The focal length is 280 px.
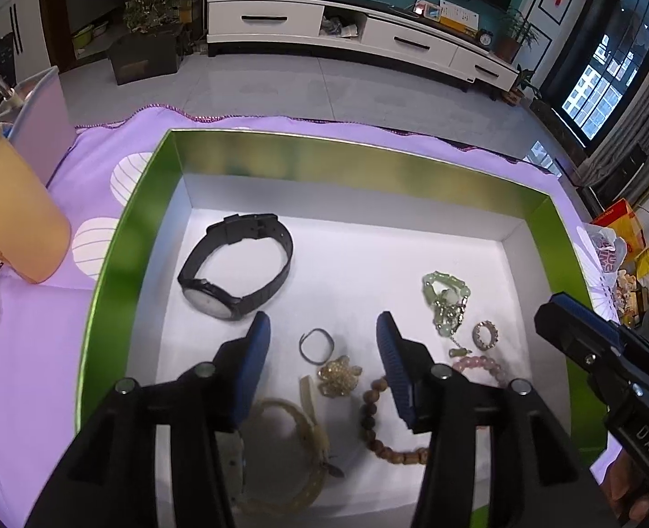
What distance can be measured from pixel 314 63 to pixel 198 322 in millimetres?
1556

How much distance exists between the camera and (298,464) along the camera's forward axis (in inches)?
4.93

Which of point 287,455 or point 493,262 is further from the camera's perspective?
point 493,262

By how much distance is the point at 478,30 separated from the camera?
1.191 meters

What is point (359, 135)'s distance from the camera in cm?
26.4

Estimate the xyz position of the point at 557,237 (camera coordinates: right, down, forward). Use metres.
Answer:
(0.182, -0.017, 0.160)

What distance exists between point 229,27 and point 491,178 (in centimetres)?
155.4

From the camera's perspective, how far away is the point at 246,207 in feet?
0.604

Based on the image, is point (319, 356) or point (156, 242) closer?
point (156, 242)

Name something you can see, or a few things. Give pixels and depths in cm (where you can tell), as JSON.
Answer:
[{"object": "small dark ring", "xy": [315, 344]}, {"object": "green-walled box", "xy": [109, 285], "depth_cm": 8.8}, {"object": "black watch", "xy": [235, 271], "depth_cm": 17.2}, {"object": "gold flower charm", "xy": [339, 374], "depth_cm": 14.4}, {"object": "small silver ring", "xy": [485, 335]}, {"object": "wooden bead bracelet", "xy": [377, 431]}]

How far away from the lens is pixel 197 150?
0.453 feet

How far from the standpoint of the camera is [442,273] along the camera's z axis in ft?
0.636

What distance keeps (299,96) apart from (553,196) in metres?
1.076

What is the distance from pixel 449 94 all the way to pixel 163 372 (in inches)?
75.93

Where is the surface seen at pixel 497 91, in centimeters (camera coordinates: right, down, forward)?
(133.0, -128.5, 152.1)

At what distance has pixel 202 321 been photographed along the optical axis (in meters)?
0.153

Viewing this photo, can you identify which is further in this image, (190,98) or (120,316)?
(190,98)

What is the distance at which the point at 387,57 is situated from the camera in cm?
129.7
